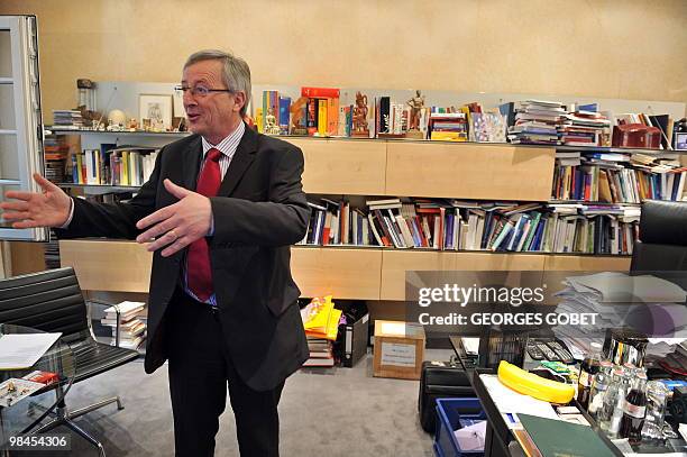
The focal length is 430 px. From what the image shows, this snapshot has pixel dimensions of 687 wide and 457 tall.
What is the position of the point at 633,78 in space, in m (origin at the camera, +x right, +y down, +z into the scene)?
(2.26, -1.17, 3.37)

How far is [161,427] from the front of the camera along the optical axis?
90.1 inches

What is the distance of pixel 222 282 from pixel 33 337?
1099mm

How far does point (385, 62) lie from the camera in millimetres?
3305

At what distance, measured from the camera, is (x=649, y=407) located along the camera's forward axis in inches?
47.4

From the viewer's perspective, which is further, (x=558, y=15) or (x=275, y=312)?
(x=558, y=15)

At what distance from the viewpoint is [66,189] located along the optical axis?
3369 millimetres

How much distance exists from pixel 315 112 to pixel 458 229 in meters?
1.34

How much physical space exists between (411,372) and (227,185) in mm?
2125

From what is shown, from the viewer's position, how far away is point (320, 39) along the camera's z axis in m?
3.28

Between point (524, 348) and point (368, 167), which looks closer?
point (524, 348)

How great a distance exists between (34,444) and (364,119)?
99.2 inches

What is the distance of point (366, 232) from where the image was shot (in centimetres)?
323

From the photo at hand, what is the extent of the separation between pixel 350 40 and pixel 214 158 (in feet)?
7.61

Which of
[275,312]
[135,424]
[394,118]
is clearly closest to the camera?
[275,312]

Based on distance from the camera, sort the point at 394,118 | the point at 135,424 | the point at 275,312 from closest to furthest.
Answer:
the point at 275,312
the point at 135,424
the point at 394,118

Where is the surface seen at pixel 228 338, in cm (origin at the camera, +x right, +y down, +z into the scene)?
(-35, 33, 131)

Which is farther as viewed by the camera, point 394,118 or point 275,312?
point 394,118

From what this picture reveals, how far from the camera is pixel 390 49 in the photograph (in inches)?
130

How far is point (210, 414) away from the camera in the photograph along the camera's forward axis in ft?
4.99

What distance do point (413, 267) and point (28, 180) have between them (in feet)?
9.09

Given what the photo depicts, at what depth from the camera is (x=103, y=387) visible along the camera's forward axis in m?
2.66

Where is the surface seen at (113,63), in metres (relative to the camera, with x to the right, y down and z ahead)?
(-1.77, -1.28, 3.34)
